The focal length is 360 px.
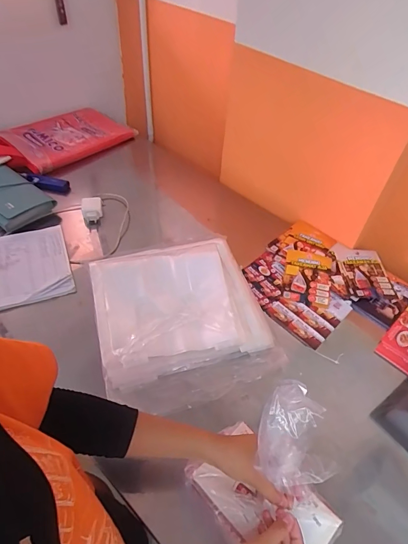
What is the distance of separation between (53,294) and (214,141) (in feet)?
3.188

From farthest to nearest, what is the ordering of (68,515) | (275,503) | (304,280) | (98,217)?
(98,217)
(304,280)
(275,503)
(68,515)

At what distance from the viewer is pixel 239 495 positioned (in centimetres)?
46.8

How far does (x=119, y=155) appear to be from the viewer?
3.843 feet

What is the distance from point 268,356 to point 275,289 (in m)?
0.173

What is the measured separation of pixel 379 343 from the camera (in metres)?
0.721

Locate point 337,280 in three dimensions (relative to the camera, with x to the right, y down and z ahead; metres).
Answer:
(0.302, 0.020, 0.811)

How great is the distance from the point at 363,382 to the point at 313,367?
10.1 centimetres

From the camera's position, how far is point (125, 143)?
118.4cm

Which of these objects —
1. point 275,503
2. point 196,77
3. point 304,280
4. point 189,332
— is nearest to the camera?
point 275,503

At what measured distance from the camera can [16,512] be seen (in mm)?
257

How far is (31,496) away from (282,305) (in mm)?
592

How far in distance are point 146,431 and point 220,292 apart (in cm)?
32.9

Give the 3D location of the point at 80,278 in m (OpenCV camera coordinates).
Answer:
(-0.271, 0.015, 0.782)

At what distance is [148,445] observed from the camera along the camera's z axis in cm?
43.6

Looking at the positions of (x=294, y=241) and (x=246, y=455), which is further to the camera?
(x=294, y=241)

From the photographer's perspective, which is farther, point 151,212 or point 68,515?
point 151,212

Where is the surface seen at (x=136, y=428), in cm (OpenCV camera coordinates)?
(-8.4, 19.6, 44.0)

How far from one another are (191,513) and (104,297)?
422 mm

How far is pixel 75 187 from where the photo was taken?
3.465ft

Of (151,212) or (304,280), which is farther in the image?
(151,212)

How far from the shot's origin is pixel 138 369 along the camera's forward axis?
62.8 cm

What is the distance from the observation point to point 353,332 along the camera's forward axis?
737mm
